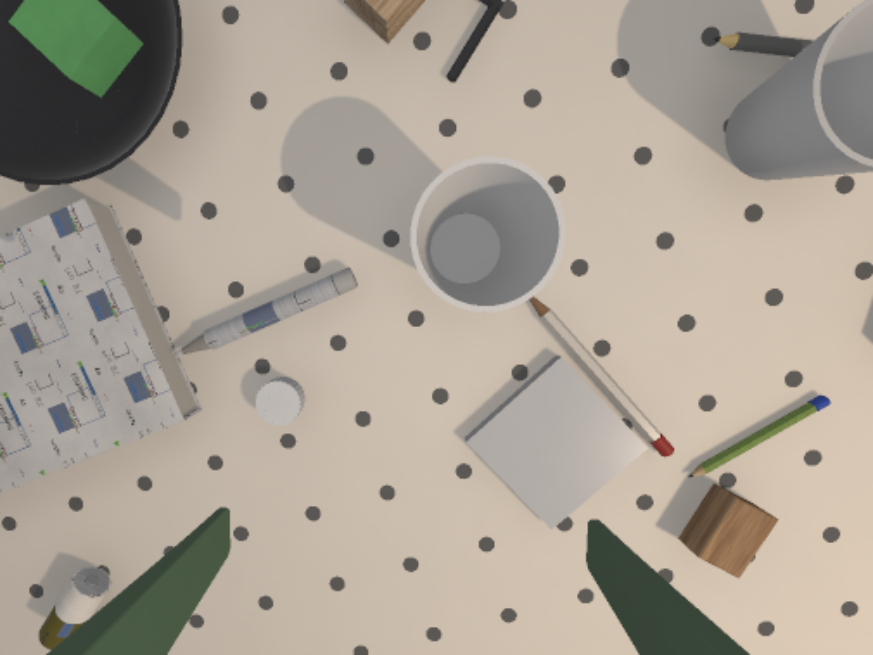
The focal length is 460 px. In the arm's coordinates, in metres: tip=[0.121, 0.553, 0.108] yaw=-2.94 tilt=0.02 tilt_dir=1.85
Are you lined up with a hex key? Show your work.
Hex key: at (477, 31)
Spot straight below the gripper: (405, 385)
Offset right in the image ≈ 0.041 m
Offset up in the image ≈ 0.220 m
Image right, in the arm's axes = (cos(yaw), sin(yaw)) = (cos(-2.94), sin(-2.94)) = (-0.980, -0.200)
Image up, in the arm's axes = (-sin(yaw), cos(yaw)) = (0.200, -0.980)
Move = offset right × image right + offset up × image up = 0.041 × (-0.980, -0.200) + 0.220 × (0.200, -0.980) = (0.004, -0.224) m
Goal = tip + move = (0.121, 0.553) + (0.004, -0.224) = (0.125, 0.329) m
Distance to move = √(0.004² + (-0.224)²) = 0.224 m
Lined up (within 0.02 m)? 0.224 ≥ 0.02, so no
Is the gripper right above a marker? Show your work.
Marker: at (274, 311)
Spot straight below the gripper: (405, 385)
Offset right in the image ≈ -0.086 m
Offset up in the image ≈ 0.049 m
Image right, in the arm's axes = (cos(yaw), sin(yaw)) = (cos(-2.94), sin(-2.94)) = (-0.980, -0.200)
Image up, in the arm's axes = (-sin(yaw), cos(yaw)) = (0.200, -0.980)
Move = offset right × image right + offset up × image up = -0.086 × (-0.980, -0.200) + 0.049 × (0.200, -0.980) = (0.094, -0.031) m
Goal = tip + move = (0.121, 0.553) + (0.094, -0.031) = (0.215, 0.522) m
Distance to move = √(0.094² + (-0.031)²) = 0.099 m
Lined up (within 0.02 m)? 0.099 ≥ 0.02, so no
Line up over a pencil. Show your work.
Pencil: at (602, 379)
Spot straight below the gripper: (405, 385)
Offset right in the image ≈ 0.126 m
Offset up in the image ≈ 0.008 m
Image right, in the arm's axes = (cos(yaw), sin(yaw)) = (cos(-2.94), sin(-2.94)) = (-0.980, -0.200)
Image up, in the arm's axes = (-sin(yaw), cos(yaw)) = (0.200, -0.980)
Move = offset right × image right + offset up × image up = 0.126 × (-0.980, -0.200) + 0.008 × (0.200, -0.980) = (-0.122, -0.033) m
Goal = tip + move = (0.121, 0.553) + (-0.122, -0.033) = (-0.001, 0.520) m
Distance to move = √((-0.122)² + (-0.033)²) = 0.126 m
Lined up to begin with (within 0.02 m)? 0.126 ≥ 0.02, so no
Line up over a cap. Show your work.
Cap: at (280, 401)
Spot straight below the gripper: (405, 385)
Offset right in the image ≈ -0.082 m
Offset up in the image ≈ -0.010 m
Image right, in the arm's axes = (cos(yaw), sin(yaw)) = (cos(-2.94), sin(-2.94)) = (-0.980, -0.200)
Image up, in the arm's axes = (-sin(yaw), cos(yaw)) = (0.200, -0.980)
Move = offset right × image right + offset up × image up = -0.082 × (-0.980, -0.200) + (-0.010) × (0.200, -0.980) = (0.078, 0.026) m
Goal = tip + move = (0.121, 0.553) + (0.078, 0.026) = (0.199, 0.579) m
Distance to move = √(0.078² + 0.026²) = 0.082 m
Lined up to begin with (within 0.02 m)? 0.082 ≥ 0.02, so no
